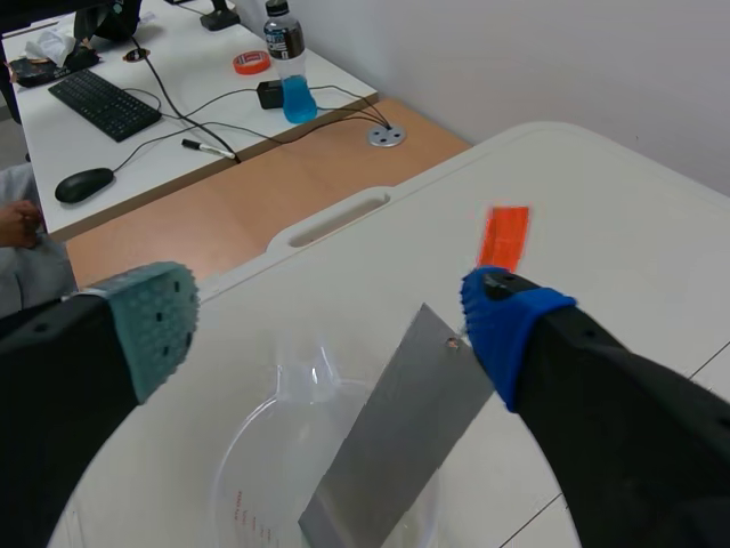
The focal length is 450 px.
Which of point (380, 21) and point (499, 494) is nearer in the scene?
point (499, 494)

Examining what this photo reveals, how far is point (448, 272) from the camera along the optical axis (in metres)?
0.35

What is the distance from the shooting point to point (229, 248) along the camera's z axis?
706mm

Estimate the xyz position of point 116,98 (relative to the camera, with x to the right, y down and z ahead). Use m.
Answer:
(-0.591, -0.400, 1.023)

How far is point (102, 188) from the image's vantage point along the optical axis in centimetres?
82.2

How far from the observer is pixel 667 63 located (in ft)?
1.59

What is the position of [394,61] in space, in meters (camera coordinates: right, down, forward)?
(0.045, -0.420, 0.888)

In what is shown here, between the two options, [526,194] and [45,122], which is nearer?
[526,194]

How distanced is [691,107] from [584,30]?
6.20 inches

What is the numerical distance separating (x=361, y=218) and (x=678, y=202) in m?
0.27

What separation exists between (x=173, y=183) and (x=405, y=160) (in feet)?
1.41

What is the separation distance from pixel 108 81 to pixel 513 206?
115.5 centimetres

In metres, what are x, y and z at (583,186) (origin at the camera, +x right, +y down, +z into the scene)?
(0.191, -0.076, 0.401)

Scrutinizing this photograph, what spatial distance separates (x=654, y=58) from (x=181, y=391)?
1.912ft

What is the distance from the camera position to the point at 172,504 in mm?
258

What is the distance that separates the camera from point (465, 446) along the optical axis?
26.6 cm

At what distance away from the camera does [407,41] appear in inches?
32.42

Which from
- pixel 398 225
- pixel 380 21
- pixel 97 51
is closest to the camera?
pixel 398 225

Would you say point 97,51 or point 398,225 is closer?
point 398,225

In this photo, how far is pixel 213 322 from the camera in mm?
337

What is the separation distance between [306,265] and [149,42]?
1.25m

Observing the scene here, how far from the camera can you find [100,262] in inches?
28.03

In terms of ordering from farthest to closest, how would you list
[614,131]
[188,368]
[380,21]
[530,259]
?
[380,21] → [614,131] → [530,259] → [188,368]
